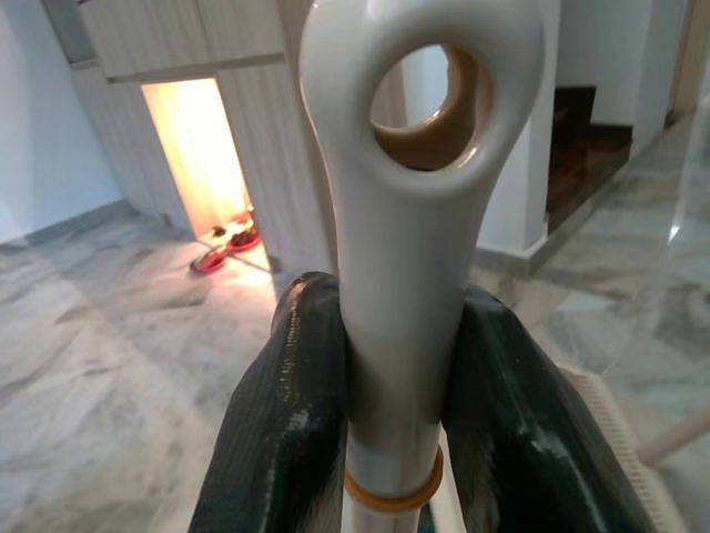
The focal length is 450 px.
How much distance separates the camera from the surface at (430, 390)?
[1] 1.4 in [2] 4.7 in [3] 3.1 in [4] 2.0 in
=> [3] 3.1 in
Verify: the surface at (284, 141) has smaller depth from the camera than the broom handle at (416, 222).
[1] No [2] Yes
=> [1] No
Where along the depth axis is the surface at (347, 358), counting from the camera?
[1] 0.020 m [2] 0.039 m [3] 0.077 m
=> [3] 0.077 m
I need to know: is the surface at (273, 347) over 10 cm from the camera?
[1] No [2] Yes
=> [1] No
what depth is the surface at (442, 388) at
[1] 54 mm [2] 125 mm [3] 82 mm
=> [3] 82 mm
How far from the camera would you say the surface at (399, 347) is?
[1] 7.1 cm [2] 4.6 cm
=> [1] 7.1 cm
